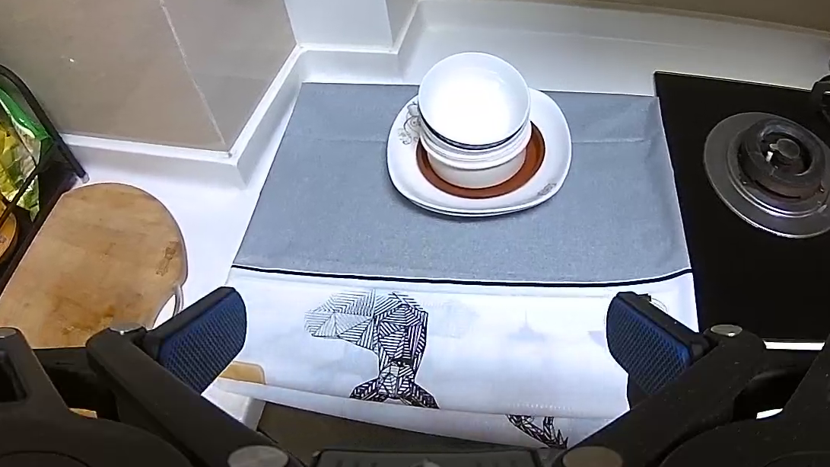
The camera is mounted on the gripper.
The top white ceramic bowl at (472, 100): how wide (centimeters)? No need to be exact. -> Roughly 12 centimeters.
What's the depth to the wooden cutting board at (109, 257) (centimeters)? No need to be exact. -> Roughly 61 centimeters.
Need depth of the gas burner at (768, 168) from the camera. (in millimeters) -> Roughly 575 millimeters.
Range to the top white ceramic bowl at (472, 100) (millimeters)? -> Roughly 596 millimeters.
